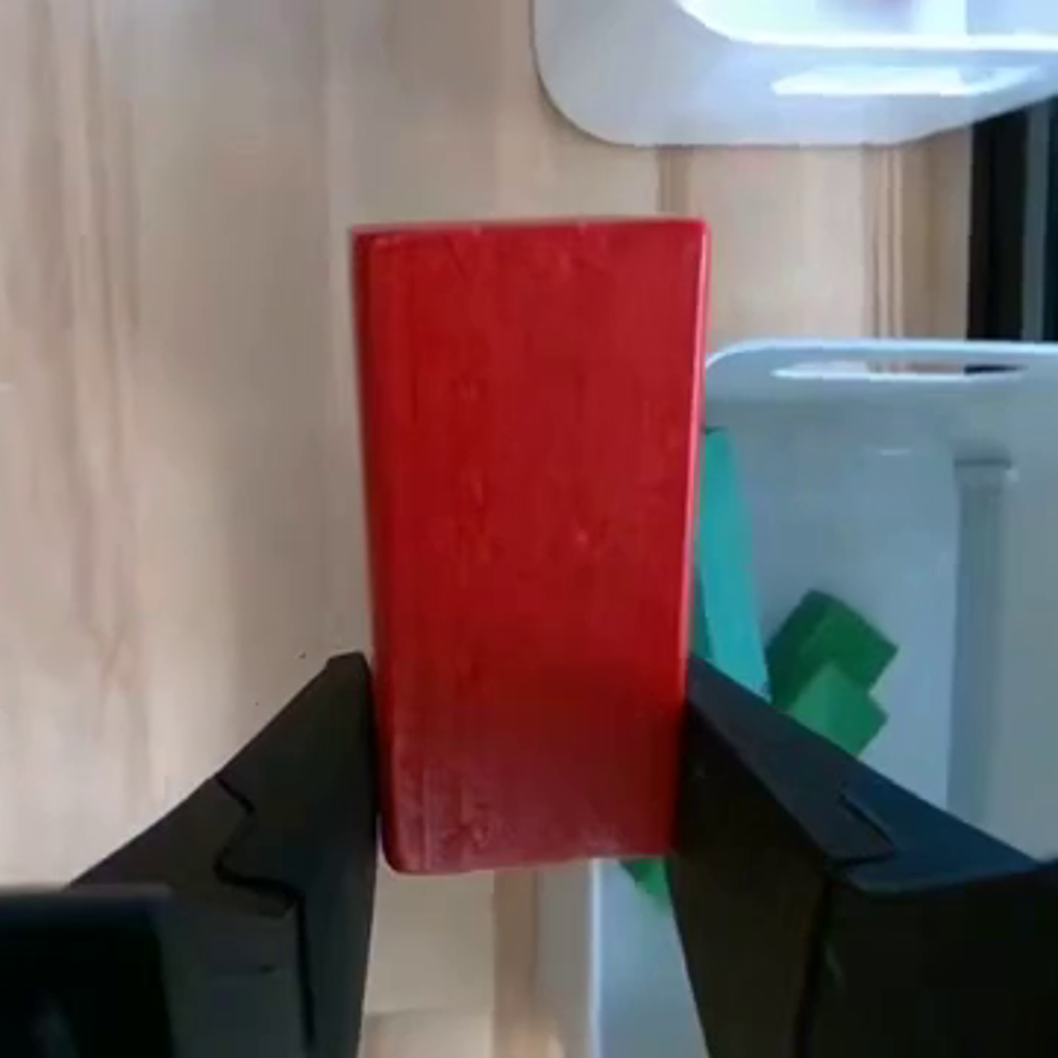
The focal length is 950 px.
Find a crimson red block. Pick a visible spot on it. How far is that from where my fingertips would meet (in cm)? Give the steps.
Where the fingertips would meet: pixel (511, 692), depth: about 10.9 cm
Crimson red block: pixel (533, 530), depth: about 8.1 cm
Ahead = object depth - fingertip depth = 8.1 - 10.9 = -2.8 cm
Right of the fingertips: about -0.1 cm
Down from the fingertips: about -1.8 cm
Distance = sqrt(ahead^2 + right^2 + down^2) = sqrt((-2.8)^2 + (-0.1)^2 + (-1.8)^2) = 3.3 cm
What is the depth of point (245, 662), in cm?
24.6
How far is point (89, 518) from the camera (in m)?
0.236
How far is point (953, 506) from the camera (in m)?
0.276
